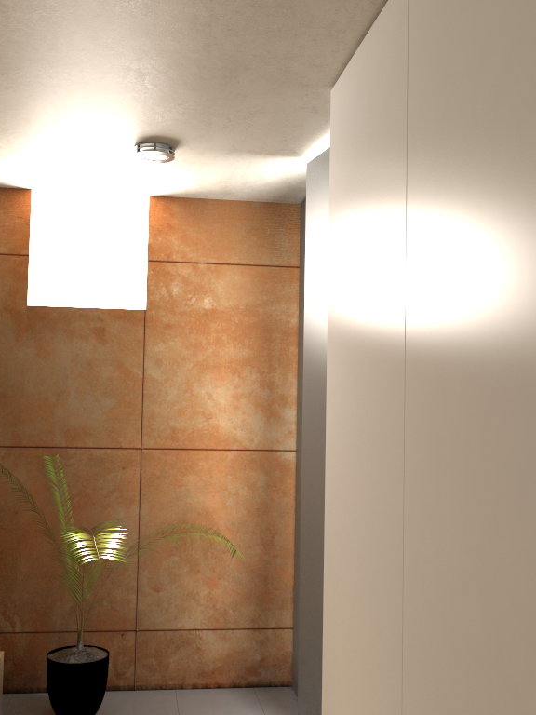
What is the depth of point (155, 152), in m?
3.49
